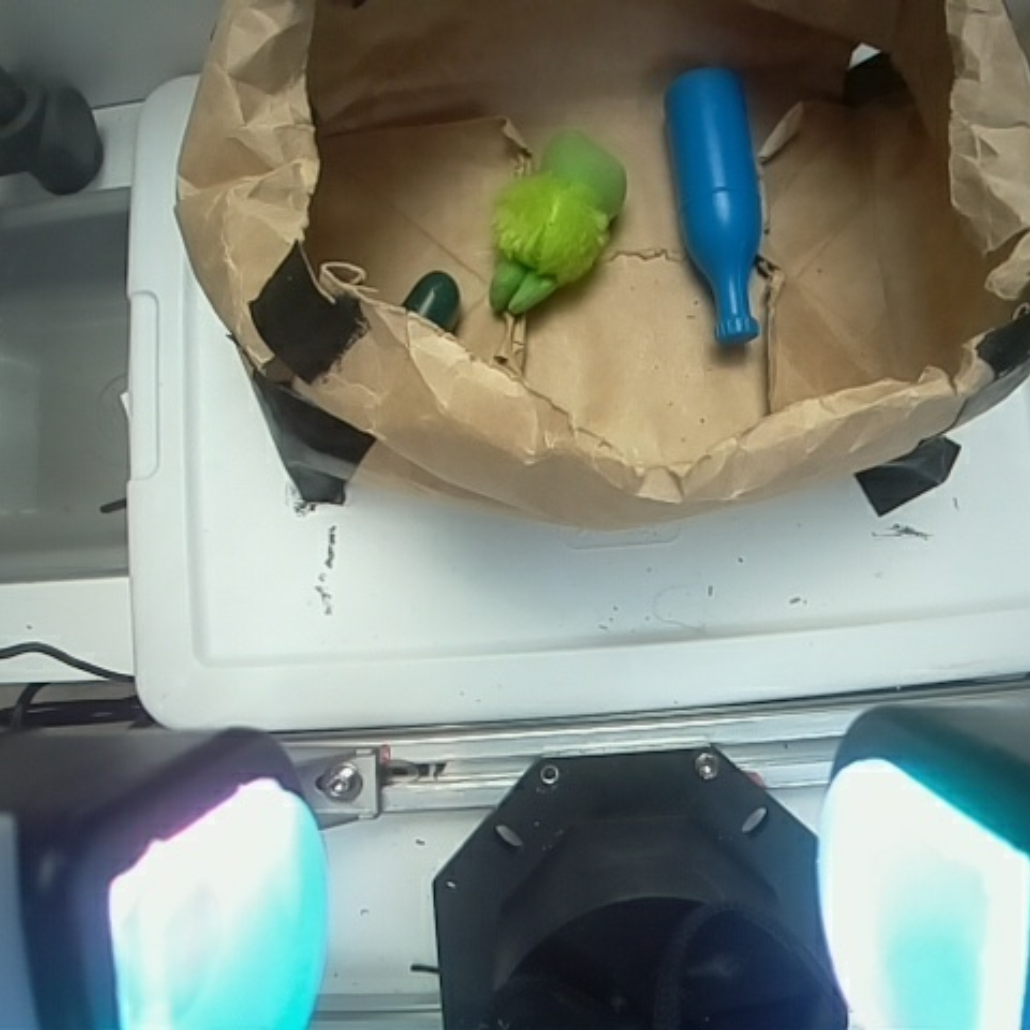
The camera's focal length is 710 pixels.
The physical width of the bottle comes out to 1.3 inches.
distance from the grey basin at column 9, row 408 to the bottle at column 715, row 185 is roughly 15.3 inches
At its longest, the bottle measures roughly 4.5 inches.
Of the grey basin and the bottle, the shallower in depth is the bottle.
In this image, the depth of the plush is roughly 10.6 inches.
